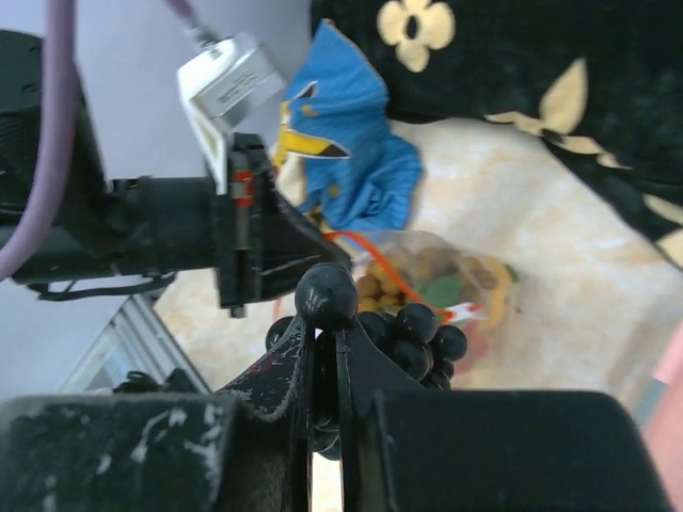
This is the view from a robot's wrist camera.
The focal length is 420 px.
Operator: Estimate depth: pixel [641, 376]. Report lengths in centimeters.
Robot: About 38.1 centimeters.
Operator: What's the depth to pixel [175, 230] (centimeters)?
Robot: About 23.1 centimeters.
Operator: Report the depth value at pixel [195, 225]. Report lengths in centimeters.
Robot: About 23.4 centimeters.
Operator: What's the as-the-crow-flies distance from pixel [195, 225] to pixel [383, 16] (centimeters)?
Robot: About 37.3 centimeters.
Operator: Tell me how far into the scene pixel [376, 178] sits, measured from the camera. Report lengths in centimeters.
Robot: About 56.0 centimeters.
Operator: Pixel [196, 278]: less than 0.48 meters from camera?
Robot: No.
